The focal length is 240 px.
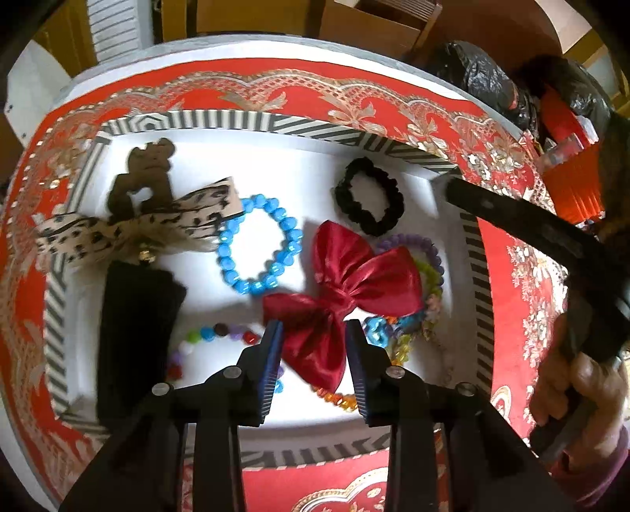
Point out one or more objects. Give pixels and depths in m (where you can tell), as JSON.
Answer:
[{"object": "blue bead bracelet", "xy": [258, 243]}, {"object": "leopard-print bow", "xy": [129, 231], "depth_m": 0.120}, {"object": "red satin bow", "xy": [347, 282], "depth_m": 0.148}, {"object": "black pouch", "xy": [135, 335], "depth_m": 0.103}, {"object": "black scrunchie", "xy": [367, 197], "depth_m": 0.195}, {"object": "orange box", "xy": [571, 184]}]

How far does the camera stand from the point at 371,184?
0.653 ft

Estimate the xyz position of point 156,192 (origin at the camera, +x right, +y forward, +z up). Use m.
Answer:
(-0.107, 0.132, 0.049)

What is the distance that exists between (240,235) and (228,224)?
0.038ft

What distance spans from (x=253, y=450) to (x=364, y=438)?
2.81 inches

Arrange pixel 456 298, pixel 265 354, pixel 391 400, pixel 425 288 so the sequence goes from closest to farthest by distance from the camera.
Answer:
pixel 391 400
pixel 265 354
pixel 425 288
pixel 456 298

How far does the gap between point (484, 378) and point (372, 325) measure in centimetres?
11.6

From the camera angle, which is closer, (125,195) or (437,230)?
(125,195)

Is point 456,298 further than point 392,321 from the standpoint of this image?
Yes

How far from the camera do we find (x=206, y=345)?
0.134m

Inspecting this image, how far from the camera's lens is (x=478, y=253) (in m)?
0.180

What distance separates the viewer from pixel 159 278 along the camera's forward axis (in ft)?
0.394

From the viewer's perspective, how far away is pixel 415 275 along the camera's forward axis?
0.155 m

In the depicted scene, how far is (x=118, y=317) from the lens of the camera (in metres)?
0.100

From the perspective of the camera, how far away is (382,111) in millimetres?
244

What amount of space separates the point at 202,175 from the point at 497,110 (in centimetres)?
89.2

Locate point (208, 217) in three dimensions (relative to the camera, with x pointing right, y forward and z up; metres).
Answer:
(-0.067, 0.138, 0.029)

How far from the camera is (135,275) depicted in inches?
4.44
